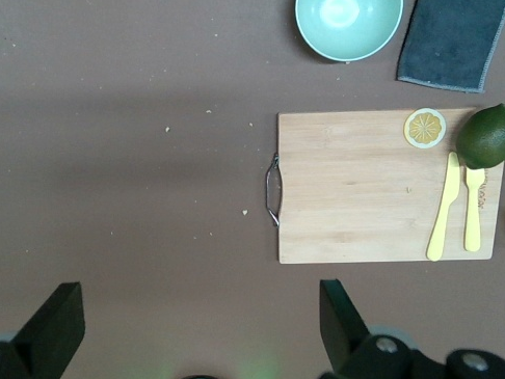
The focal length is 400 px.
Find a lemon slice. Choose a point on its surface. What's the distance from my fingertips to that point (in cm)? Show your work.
Where the fingertips would meet: at (202, 287), depth: about 16.4 cm
Lemon slice: at (425, 127), depth: about 56.6 cm
Ahead = object depth - fingertip depth = 56.6 - 16.4 = 40.2 cm
Right of the fingertips: about 28.9 cm
Down from the fingertips: about -7.9 cm
Total distance = sqrt(ahead^2 + right^2 + down^2) = sqrt(40.2^2 + 28.9^2 + (-7.9)^2) = 50.1 cm
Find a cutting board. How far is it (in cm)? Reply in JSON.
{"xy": [362, 191], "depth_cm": 59.3}
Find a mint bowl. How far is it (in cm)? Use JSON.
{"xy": [348, 3], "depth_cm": 53.3}
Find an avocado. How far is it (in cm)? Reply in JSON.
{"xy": [487, 135], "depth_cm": 51.1}
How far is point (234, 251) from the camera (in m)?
0.633
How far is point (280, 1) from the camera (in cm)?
54.6
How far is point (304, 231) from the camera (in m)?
0.610
